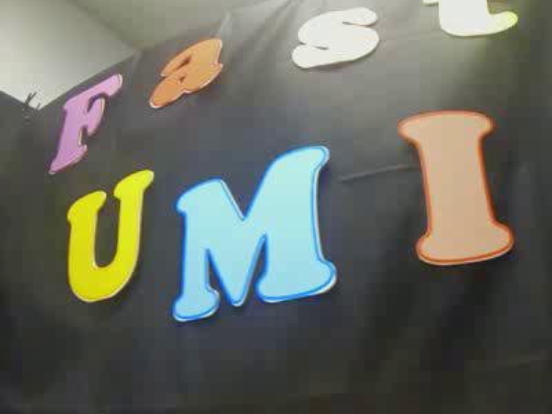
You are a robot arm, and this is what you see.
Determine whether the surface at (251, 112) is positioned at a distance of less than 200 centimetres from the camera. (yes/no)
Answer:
yes
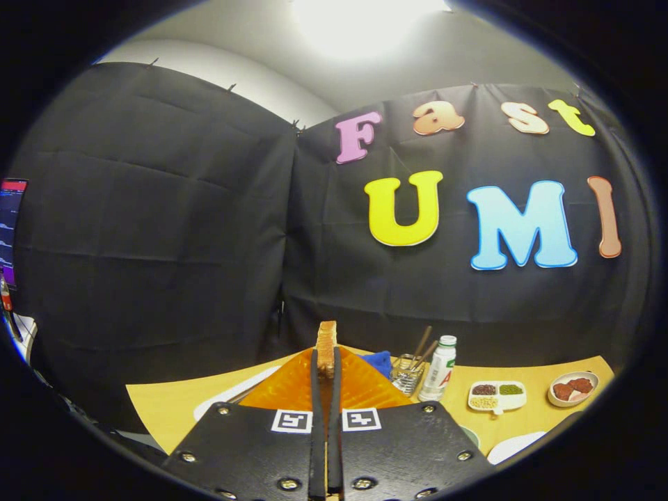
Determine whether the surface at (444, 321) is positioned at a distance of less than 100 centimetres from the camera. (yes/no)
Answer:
yes
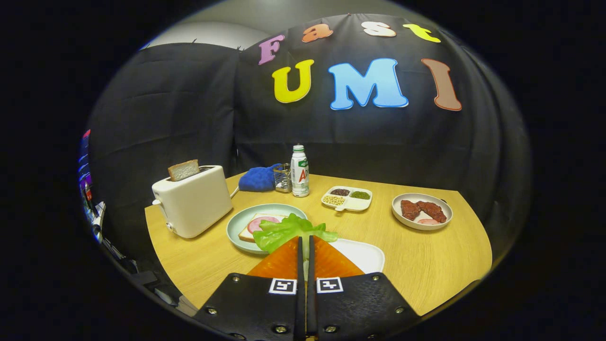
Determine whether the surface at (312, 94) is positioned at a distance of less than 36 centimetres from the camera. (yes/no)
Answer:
no
